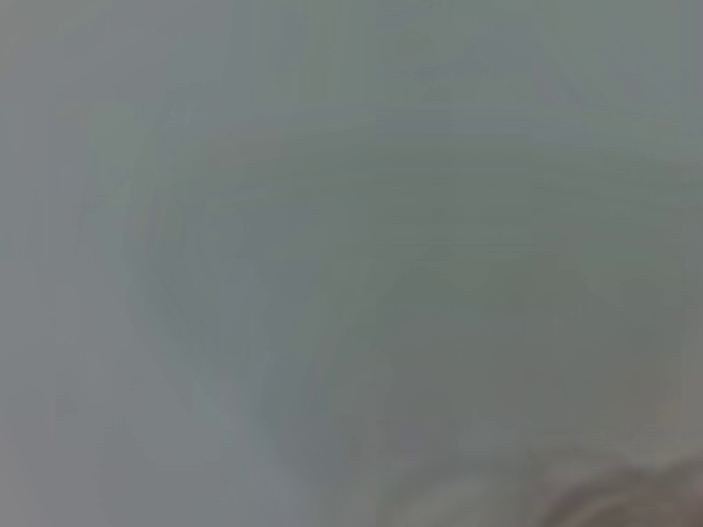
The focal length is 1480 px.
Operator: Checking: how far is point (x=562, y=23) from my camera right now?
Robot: approximately 26.3cm
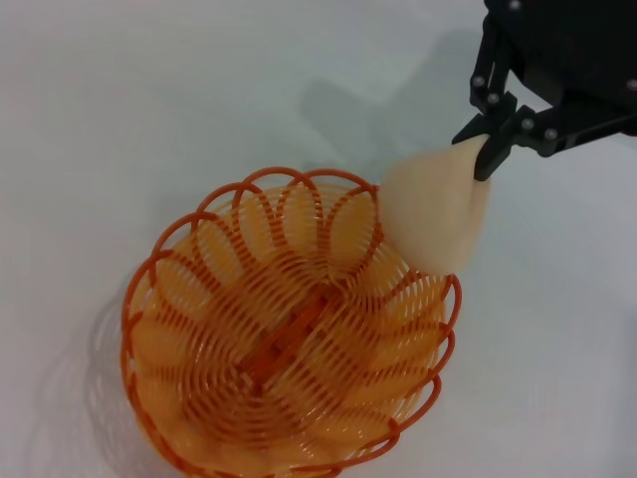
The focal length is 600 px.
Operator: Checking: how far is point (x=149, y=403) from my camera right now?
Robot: approximately 24.0cm
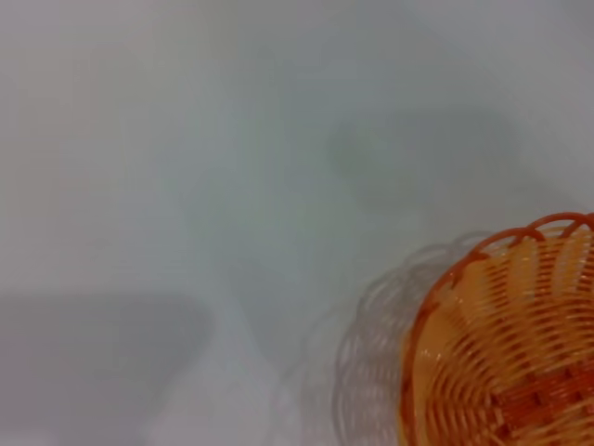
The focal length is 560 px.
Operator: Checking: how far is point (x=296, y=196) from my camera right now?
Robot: approximately 27.9cm
